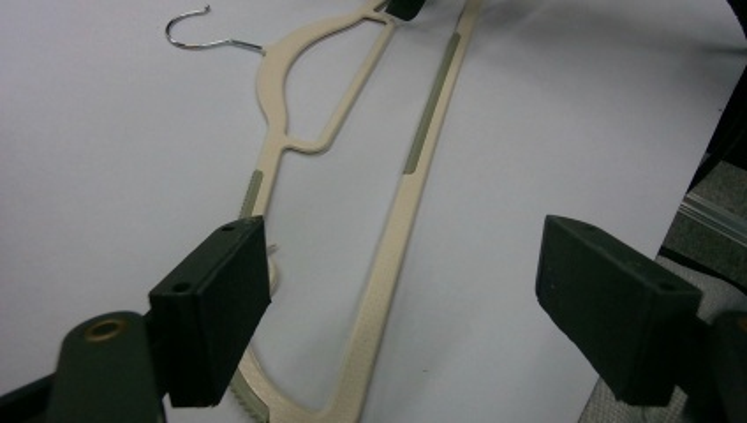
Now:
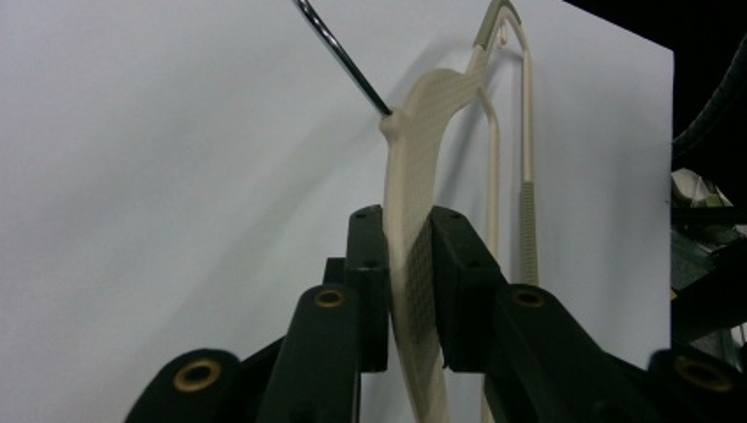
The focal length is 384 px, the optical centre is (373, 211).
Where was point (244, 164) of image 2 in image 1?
[356, 46]
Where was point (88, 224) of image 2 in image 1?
[265, 64]
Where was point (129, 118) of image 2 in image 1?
[291, 19]
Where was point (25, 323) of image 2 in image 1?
[232, 100]
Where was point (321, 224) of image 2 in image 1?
[402, 81]
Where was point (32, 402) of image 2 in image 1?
[234, 130]
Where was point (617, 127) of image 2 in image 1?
[678, 53]
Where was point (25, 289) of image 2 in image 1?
[233, 87]
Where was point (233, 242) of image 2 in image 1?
[344, 82]
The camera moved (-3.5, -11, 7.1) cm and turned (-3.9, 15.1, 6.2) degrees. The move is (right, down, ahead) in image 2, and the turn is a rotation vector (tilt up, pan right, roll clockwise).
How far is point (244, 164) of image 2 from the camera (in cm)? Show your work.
Same point in image 1: (356, 46)
Lens distortion: small
Without the rotation = (356, 46) rotated by (3.9, -15.1, -6.2) degrees = (227, 12)
Shift in y = 12 − 164 = -152 px
Pixels from centre = 12 − 211 = -199 px
Depth = (focal length × move down − pixels from centre × move ahead) / shift = (384 × (-11) − (-199) × 7.1) / (-152) = (-4224 − (-1412.9)) / (-152) = -2811.1 / (-152) = 18.5 cm
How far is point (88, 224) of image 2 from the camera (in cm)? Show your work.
Same point in image 1: (265, 64)
Lens distortion: small
Without the rotation = (265, 64) rotated by (3.9, -15.1, -6.2) degrees = (118, 32)
Shift in y = 32 − 224 = -192 px
Pixels from centre = 32 − 211 = -179 px
Depth = (focal length × move down − pixels from centre × move ahead) / shift = (384 × (-11) − (-179) × 7.1) / (-192) = (-4224 − (-1270.9)) / (-192) = -2953.1 / (-192) = 15.4 cm
